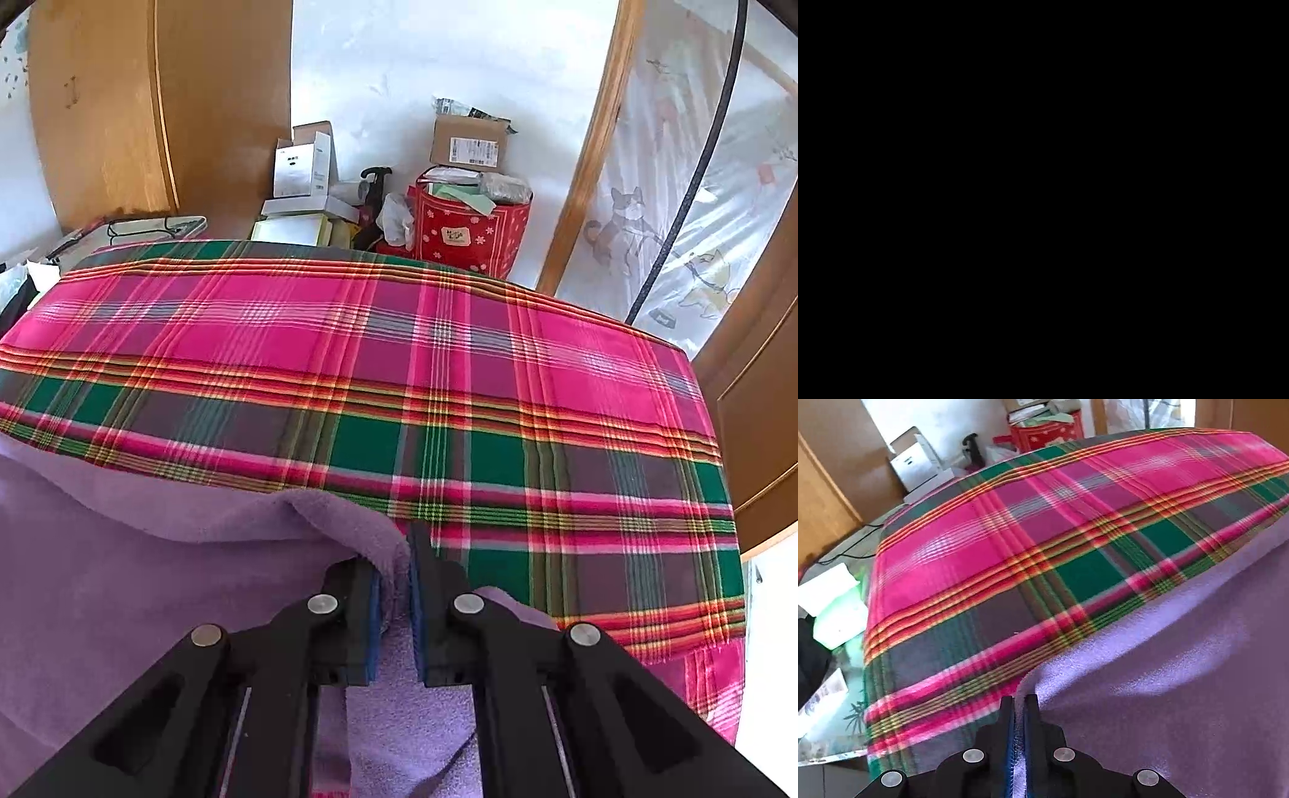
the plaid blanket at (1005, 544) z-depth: 222 millimeters.
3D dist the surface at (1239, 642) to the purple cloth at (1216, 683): 33 millimeters.
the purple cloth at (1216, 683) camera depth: 120 millimeters.
